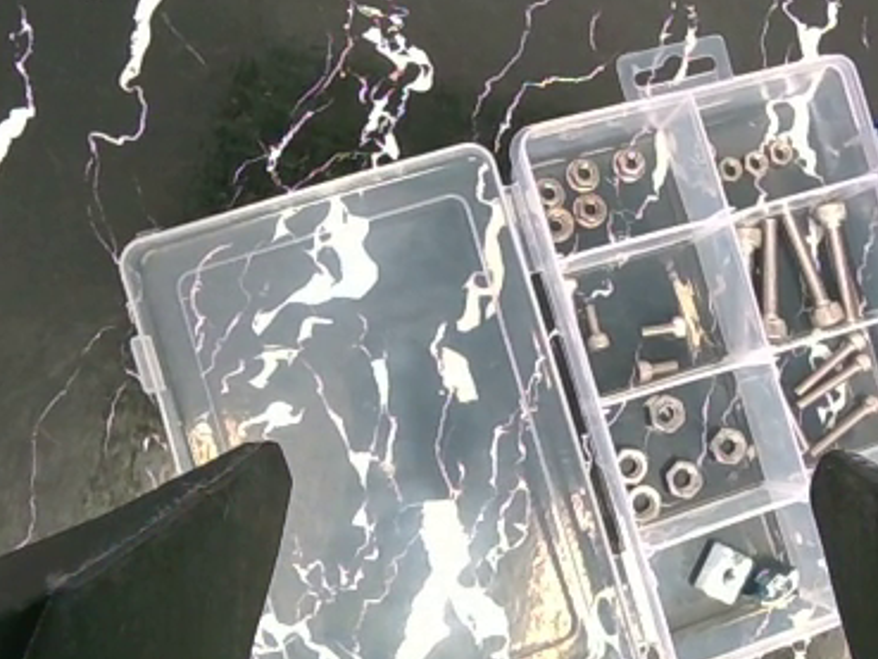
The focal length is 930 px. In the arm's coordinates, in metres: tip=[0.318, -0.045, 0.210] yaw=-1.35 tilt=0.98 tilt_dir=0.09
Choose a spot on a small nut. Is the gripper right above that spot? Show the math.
Small nut: pixel (584, 174)
Spot straight below the gripper: (456, 459)
Offset right in the image ≈ 0.046 m
Offset up in the image ≈ 0.110 m
Image right, in the arm's axes = (cos(yaw), sin(yaw)) = (cos(-1.35), sin(-1.35)) = (0.219, -0.976)
Image up, in the arm's axes = (-sin(yaw), cos(yaw)) = (0.976, 0.219)
Move = offset right · image right + offset up · image up = 0.046 · (0.219, -0.976) + 0.110 · (0.976, 0.219) = (0.117, -0.021) m
Goal = tip + move = (0.318, -0.045) + (0.117, -0.021) = (0.435, -0.066) m
Length of the move = √(0.117² + (-0.021)²) = 0.119 m
Lined up (within 0.02 m)? 0.119 ≥ 0.02, so no
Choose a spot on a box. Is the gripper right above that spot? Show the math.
Box: pixel (467, 598)
Spot straight below the gripper: (456, 459)
Offset right in the image ≈ 0.005 m
Offset up in the image ≈ -0.051 m
Image right, in the arm's axes = (cos(yaw), sin(yaw)) = (cos(-1.35), sin(-1.35)) = (0.219, -0.976)
Image up, in the arm's axes = (-sin(yaw), cos(yaw)) = (0.976, 0.219)
Move = offset right · image right + offset up · image up = 0.005 · (0.219, -0.976) + (-0.051) · (0.976, 0.219) = (-0.049, -0.016) m
Goal = tip + move = (0.318, -0.045) + (-0.049, -0.016) = (0.269, -0.061) m
Length of the move = √((-0.049)² + (-0.016)²) = 0.052 m
Lined up (within 0.02 m)? 0.052 ≥ 0.02, so no
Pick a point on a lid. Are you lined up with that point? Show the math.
Lid: pixel (350, 322)
Spot straight below the gripper: (456, 459)
Offset right in the image ≈ -0.040 m
Offset up in the image ≈ 0.049 m
Image right, in the arm's axes = (cos(yaw), sin(yaw)) = (cos(-1.35), sin(-1.35)) = (0.219, -0.976)
Image up, in the arm's axes = (-sin(yaw), cos(yaw)) = (0.976, 0.219)
Move = offset right · image right + offset up · image up = -0.040 · (0.219, -0.976) + 0.049 · (0.976, 0.219) = (0.039, 0.050) m
Goal = tip + move = (0.318, -0.045) + (0.039, 0.050) = (0.357, 0.005) m
Length of the move = √(0.039² + 0.050²) = 0.063 m
Lined up (within 0.02 m)? 0.063 ≥ 0.02, so no
